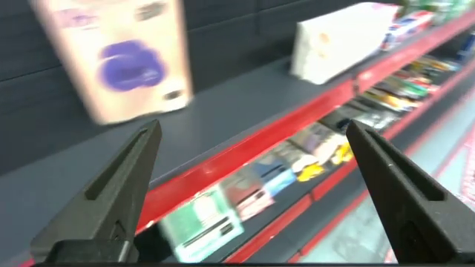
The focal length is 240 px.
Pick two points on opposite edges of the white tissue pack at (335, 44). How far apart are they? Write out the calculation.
True size: about 21.0 cm
Opposite edges: (292, 58), (388, 28)
Apparent size = sqrt((388 - 292)^2 + (58 - 28)^2) = 101 px
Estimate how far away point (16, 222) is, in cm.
28.3
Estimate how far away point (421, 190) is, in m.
0.09
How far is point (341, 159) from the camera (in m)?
0.87
